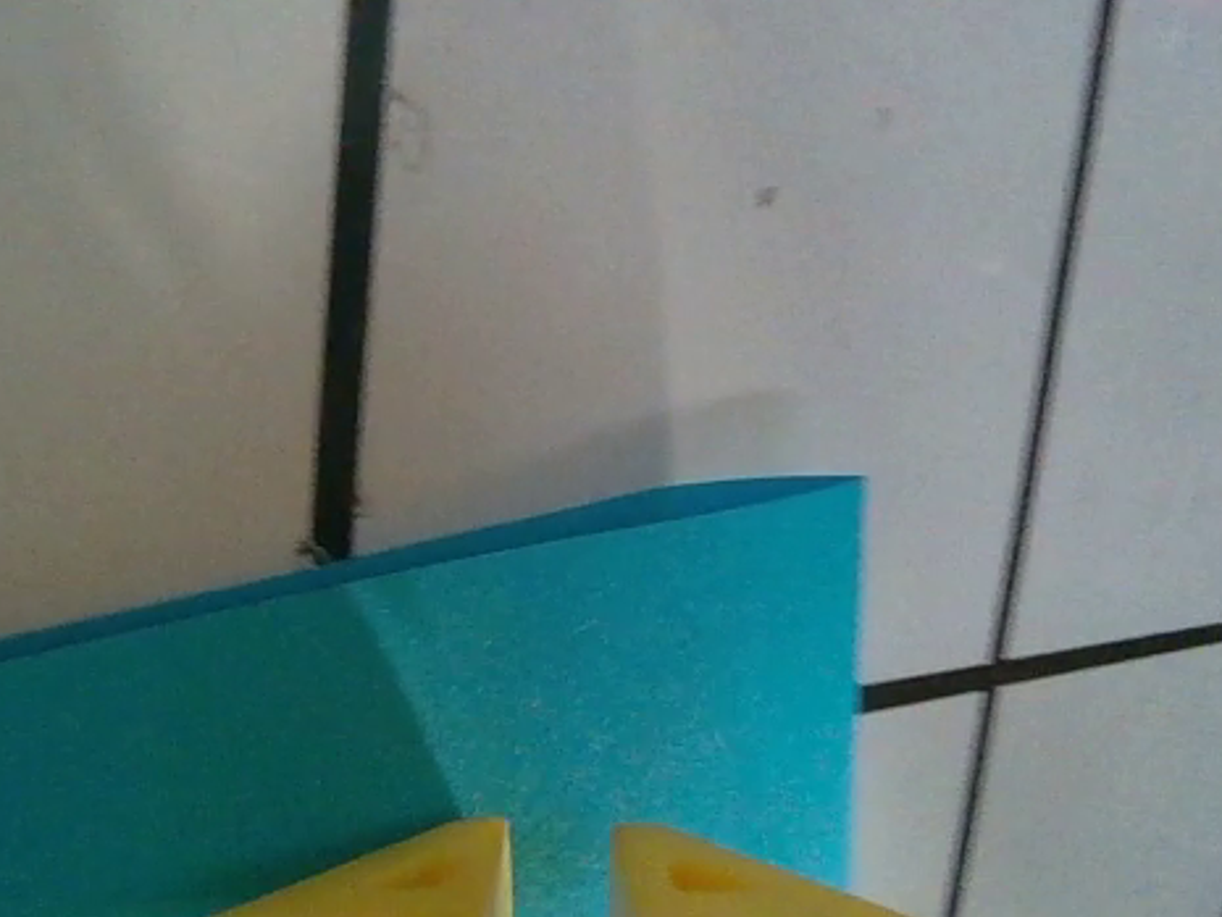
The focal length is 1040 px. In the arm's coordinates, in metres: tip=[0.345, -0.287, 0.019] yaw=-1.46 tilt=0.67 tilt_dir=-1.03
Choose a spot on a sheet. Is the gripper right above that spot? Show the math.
Sheet: pixel (600, 645)
Going straight down, the gripper lands at: (519, 842)
Gap right in the picture ~ 0.009 m
Gap up in the picture ~ 0.018 m
Picture right, in the arm's axes = (cos(yaw), sin(yaw)) = (cos(-1.46), sin(-1.46)) = (0.111, -0.994)
Picture up, in the arm's axes = (-sin(yaw), cos(yaw)) = (0.994, 0.111)
Move = gap right * picture right + gap up * picture up = 0.009 * (0.111, -0.994) + 0.018 * (0.994, 0.111) = (0.019, -0.007) m
Goal = tip + move = (0.345, -0.287) + (0.019, -0.007) = (0.364, -0.294) m
Distance to move = sqrt(0.019**2 + (-0.007)**2) = 0.02025 m
Lined up (within 0.02 m)? 0.02025 >= 0.02, so no
